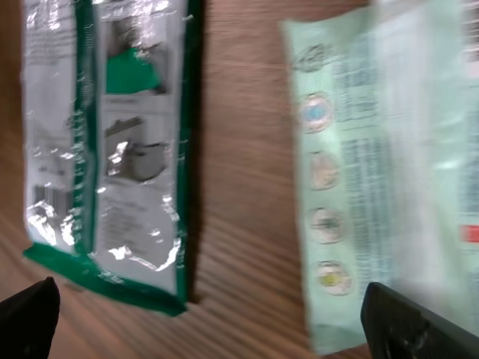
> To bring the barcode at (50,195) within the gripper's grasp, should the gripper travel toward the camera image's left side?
yes
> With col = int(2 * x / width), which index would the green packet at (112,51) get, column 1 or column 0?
column 0
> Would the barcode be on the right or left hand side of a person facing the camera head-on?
right
